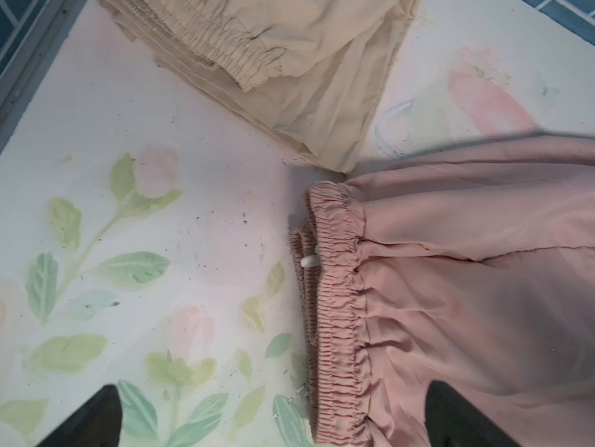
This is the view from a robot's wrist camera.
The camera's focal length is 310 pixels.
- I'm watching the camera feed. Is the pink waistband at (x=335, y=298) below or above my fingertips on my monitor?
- above
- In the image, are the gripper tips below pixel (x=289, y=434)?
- no
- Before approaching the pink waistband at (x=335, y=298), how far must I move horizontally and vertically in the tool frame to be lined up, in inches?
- 2.0 in right, 3.1 in down
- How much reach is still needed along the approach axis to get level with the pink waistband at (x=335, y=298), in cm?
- 13.1 cm
